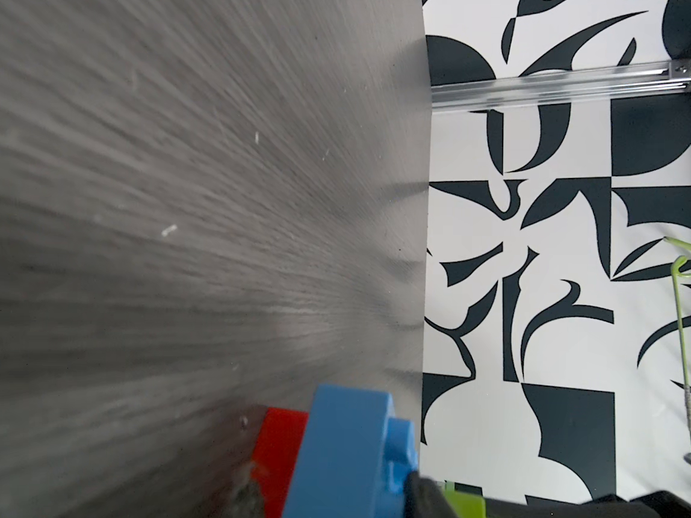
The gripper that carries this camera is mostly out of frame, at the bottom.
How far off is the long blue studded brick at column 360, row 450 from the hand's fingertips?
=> 0.7 inches
